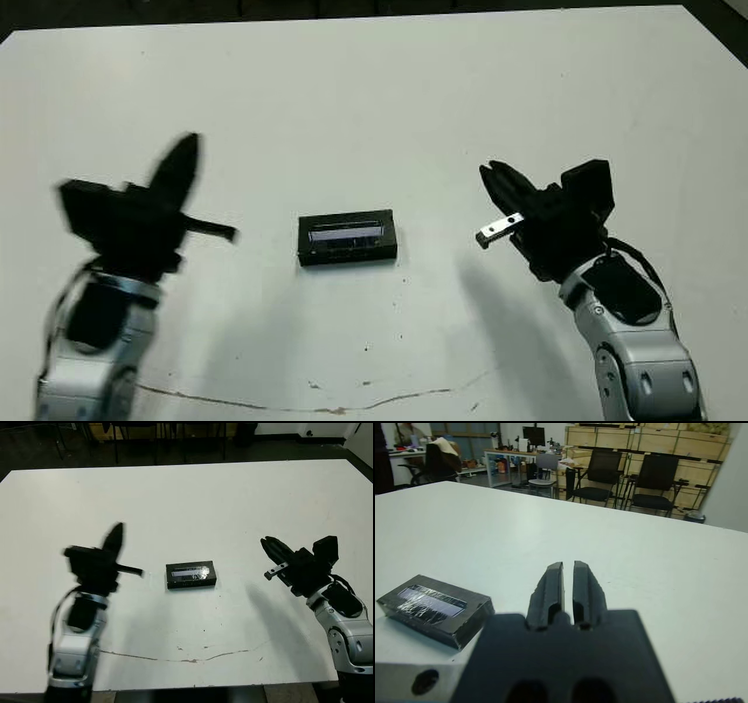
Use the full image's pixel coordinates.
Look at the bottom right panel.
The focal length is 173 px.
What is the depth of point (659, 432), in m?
2.019
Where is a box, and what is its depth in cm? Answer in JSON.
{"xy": [434, 618], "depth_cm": 17.5}
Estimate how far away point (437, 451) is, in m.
1.789
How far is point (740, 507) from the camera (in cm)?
190.2
